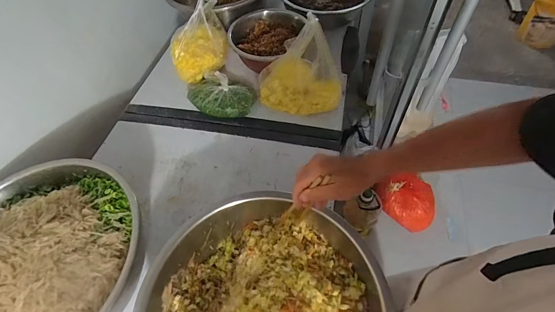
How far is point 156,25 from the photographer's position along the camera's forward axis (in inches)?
73.48

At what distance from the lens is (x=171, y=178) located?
2.421ft

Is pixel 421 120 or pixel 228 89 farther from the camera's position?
pixel 421 120

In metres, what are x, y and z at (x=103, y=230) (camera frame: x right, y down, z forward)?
(-0.323, 0.138, 0.553)

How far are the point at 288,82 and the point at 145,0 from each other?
1436 millimetres

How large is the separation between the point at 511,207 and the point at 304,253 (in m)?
1.413

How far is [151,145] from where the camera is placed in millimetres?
801

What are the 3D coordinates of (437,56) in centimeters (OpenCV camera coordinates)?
(55.5, -34.5, 100.0)

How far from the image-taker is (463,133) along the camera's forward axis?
1.373 ft

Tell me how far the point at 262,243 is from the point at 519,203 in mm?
1482

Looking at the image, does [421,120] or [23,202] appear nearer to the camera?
[23,202]

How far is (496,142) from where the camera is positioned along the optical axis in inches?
15.91

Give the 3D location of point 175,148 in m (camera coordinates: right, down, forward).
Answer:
(-0.274, -0.022, 0.789)

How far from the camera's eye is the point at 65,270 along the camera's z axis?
0.496 metres

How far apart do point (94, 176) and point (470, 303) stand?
0.686 m

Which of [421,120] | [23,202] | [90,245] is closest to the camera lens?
[90,245]

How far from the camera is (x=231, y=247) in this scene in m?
0.588

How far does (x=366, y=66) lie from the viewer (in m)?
2.238

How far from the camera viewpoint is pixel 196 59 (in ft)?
2.653

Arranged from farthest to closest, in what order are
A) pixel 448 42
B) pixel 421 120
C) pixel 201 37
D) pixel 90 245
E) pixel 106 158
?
pixel 421 120 → pixel 448 42 → pixel 201 37 → pixel 106 158 → pixel 90 245

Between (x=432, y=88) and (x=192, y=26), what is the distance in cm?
93.4

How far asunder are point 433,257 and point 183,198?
4.698 feet

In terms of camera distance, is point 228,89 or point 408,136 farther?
point 408,136
